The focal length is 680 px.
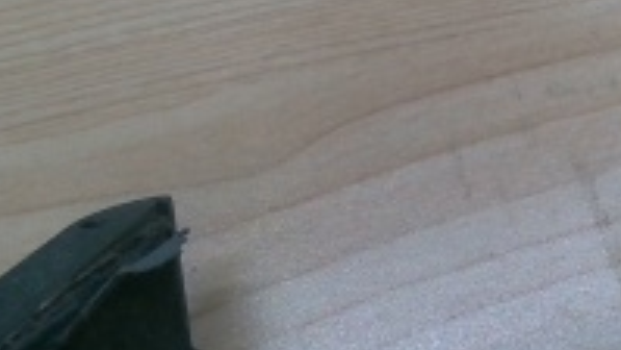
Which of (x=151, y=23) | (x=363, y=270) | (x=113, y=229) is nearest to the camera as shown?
(x=113, y=229)

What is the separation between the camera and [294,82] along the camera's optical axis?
0.396 feet

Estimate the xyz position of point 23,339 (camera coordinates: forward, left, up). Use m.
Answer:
(0.065, 0.025, -0.014)

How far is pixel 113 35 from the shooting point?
0.13 meters

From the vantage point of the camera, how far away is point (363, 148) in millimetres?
113

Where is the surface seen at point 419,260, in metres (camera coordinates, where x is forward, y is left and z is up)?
(0.102, -0.017, -0.013)

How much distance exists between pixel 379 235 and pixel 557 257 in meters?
0.03

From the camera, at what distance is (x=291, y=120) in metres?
0.12

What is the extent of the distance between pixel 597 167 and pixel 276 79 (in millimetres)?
57

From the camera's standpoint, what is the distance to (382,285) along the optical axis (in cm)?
10.2

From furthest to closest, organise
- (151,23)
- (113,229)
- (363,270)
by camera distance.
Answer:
(151,23), (363,270), (113,229)

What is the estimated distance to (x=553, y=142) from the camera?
10.7 centimetres

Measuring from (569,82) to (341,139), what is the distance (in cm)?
4.1

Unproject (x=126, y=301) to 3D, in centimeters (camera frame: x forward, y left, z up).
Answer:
(7.7, 1.9, -1.4)

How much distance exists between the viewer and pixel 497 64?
0.381 feet

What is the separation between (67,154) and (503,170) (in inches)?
2.85

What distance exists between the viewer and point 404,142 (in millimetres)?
112

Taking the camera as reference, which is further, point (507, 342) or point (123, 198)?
point (123, 198)

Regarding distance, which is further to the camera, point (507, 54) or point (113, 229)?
point (507, 54)

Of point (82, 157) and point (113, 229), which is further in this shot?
point (82, 157)

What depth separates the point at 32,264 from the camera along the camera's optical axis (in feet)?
0.25

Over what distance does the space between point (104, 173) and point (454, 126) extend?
0.06 meters
